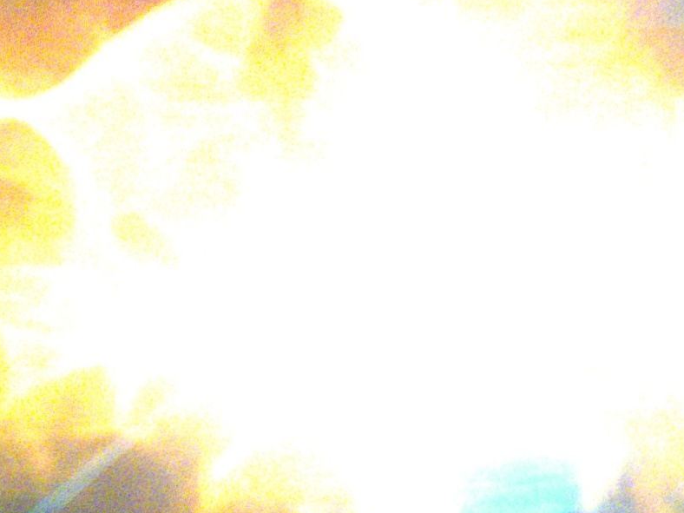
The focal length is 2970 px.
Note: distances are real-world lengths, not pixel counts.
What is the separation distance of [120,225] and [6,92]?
22.0ft

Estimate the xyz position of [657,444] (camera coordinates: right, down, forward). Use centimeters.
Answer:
(112, 67, 1058)

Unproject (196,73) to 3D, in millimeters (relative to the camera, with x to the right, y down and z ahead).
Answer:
(-3000, -3764, 61780)

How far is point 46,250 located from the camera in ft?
157

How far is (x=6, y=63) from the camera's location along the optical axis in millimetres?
62679

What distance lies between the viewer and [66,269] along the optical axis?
156 feet

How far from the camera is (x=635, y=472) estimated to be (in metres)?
10.6

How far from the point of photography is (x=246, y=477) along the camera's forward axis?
35.0 feet

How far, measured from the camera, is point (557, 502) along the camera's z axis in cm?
1057

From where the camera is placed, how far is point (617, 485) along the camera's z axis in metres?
10.5

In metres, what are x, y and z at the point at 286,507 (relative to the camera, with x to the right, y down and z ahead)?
(-0.20, 0.90, 10.83)

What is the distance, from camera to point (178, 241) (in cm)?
5731

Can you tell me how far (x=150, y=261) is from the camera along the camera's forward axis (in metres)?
47.7

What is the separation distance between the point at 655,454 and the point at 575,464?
0.29m
